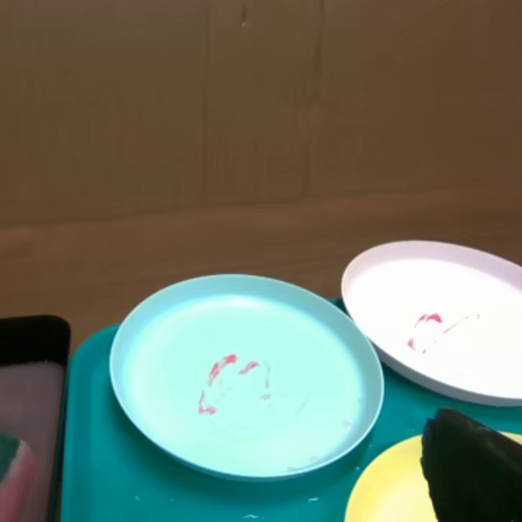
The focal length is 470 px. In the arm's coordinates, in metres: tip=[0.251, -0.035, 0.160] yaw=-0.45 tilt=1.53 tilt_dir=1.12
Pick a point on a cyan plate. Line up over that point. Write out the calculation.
Cyan plate: pixel (245, 371)
Going straight down, the gripper lands: below the image
Offset right in the image ≈ 0.037 m
Offset up in the image ≈ 0.190 m
Image right, in the arm's axes = (cos(yaw), sin(yaw)) = (cos(-0.45), sin(-0.45)) = (0.900, -0.435)
Image up, in the arm's axes = (-sin(yaw), cos(yaw)) = (0.435, 0.900)
Move = offset right * image right + offset up * image up = 0.037 * (0.900, -0.435) + 0.190 * (0.435, 0.900) = (0.116, 0.155) m
Goal = tip + move = (0.251, -0.035) + (0.116, 0.155) = (0.367, 0.120) m
Distance to move = sqrt(0.116^2 + 0.155^2) = 0.194 m
Lined up already (within 0.02 m)? 0.194 >= 0.02, so no
